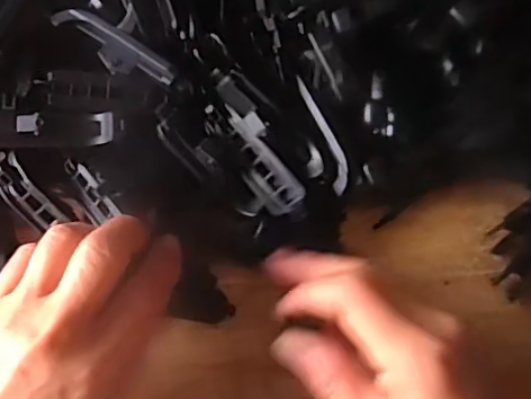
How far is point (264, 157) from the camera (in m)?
0.300
